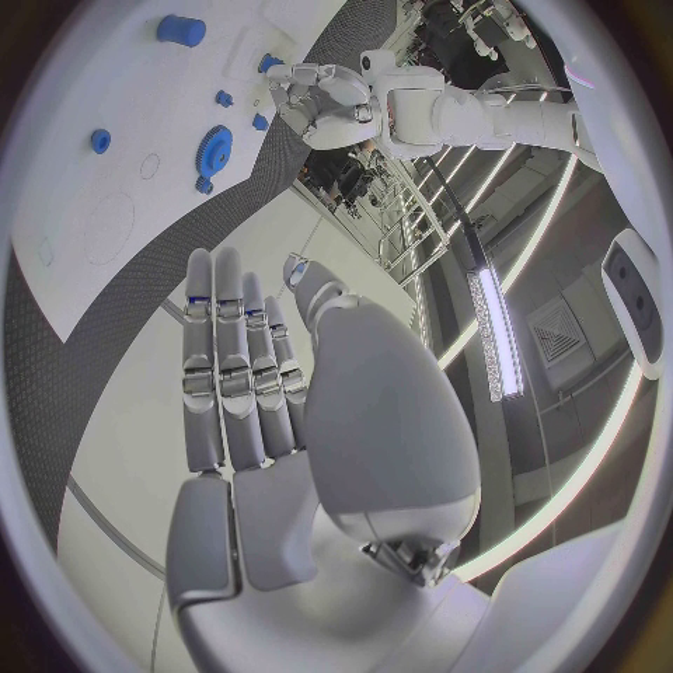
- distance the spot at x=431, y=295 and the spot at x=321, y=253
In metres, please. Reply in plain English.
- Going straight from the spot at x=431, y=295 to the spot at x=321, y=253 covers 2.19 m.
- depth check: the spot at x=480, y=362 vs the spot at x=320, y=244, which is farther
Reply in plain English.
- When the spot at x=480, y=362 and the spot at x=320, y=244 are compared by camera distance, the farther is the spot at x=480, y=362.
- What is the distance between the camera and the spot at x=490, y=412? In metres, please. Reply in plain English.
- The z-distance from the camera to the spot at x=490, y=412 is 1.62 m.
